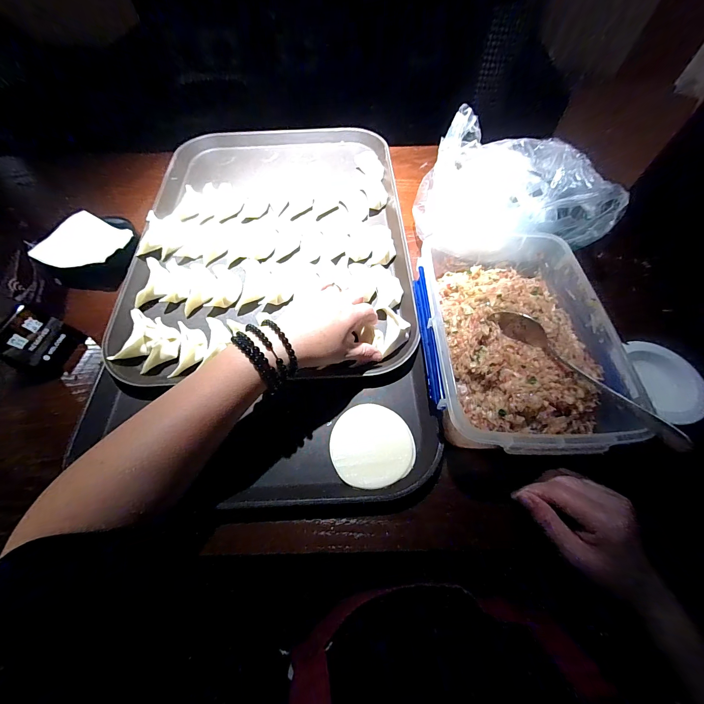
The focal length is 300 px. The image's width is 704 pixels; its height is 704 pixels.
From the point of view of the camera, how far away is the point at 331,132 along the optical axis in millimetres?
568

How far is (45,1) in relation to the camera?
385 mm

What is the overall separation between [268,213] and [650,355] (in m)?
0.534

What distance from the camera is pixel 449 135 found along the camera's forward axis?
0.369 metres

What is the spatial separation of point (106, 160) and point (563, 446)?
0.750 m

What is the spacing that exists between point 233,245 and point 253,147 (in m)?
0.280

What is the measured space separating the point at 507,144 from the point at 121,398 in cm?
61.9

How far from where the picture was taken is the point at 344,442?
12.49 inches

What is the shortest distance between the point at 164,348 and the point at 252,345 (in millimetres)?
169

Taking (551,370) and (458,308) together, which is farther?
(458,308)

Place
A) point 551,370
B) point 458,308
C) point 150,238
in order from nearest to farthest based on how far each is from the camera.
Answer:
point 551,370
point 458,308
point 150,238

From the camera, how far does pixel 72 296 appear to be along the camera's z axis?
42.1 cm

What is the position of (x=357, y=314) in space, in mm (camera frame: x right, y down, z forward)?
(6, -37, 303)

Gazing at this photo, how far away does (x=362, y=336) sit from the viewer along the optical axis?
36.4 cm

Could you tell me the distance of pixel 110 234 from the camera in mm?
467

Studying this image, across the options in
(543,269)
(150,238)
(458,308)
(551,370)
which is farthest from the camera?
(150,238)

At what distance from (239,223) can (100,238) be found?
210 millimetres

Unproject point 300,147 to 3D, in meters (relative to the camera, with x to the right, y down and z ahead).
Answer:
(-0.097, -0.381, 0.564)

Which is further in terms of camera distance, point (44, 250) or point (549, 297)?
point (44, 250)

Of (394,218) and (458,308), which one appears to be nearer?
(458,308)

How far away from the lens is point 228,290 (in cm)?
39.6

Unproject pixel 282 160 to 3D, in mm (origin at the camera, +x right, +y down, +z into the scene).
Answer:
(-126, -349, 550)

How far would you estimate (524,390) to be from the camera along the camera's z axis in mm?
285
